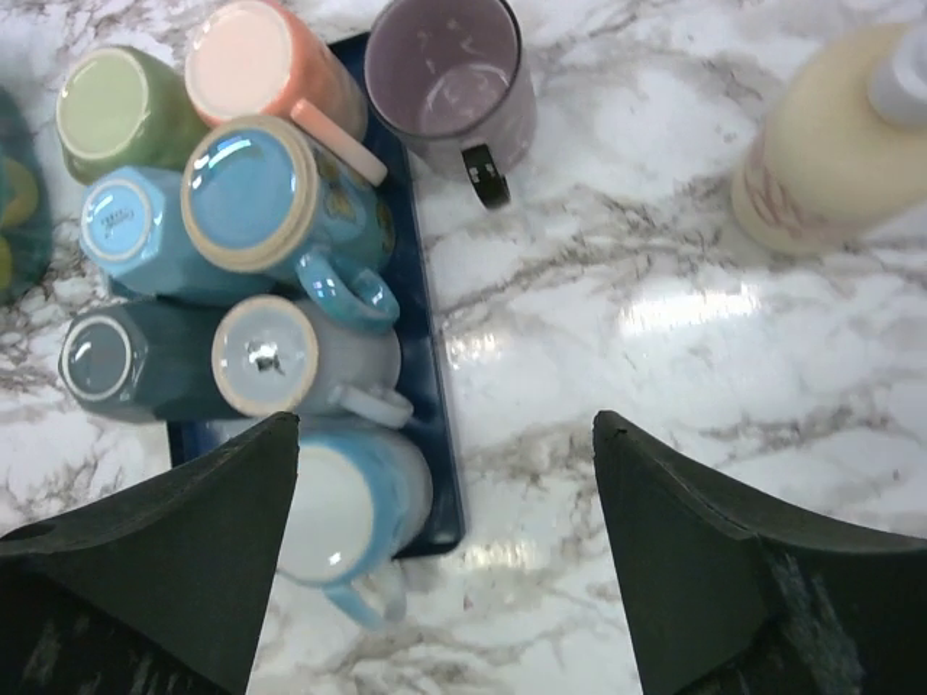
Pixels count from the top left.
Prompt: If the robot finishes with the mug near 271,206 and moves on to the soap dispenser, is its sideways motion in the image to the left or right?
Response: Right.

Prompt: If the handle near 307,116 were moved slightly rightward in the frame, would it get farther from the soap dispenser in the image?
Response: No.

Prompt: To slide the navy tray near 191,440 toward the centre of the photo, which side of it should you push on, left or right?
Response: Left.

